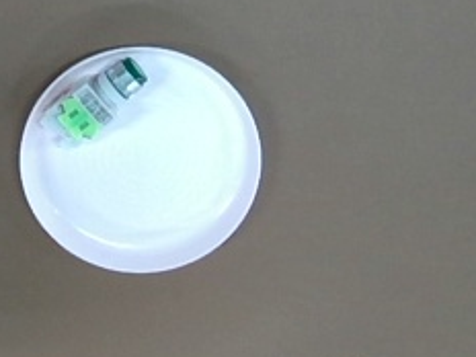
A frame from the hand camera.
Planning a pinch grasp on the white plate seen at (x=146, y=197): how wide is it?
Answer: 7.2 in
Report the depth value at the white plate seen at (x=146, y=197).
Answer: 24.8 in
